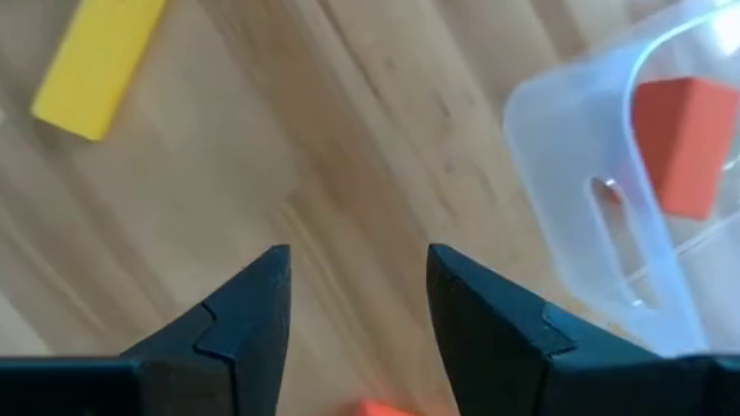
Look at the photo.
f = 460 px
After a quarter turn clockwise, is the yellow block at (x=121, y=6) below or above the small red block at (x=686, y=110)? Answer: above
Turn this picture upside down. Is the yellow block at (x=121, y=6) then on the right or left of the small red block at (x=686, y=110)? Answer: right
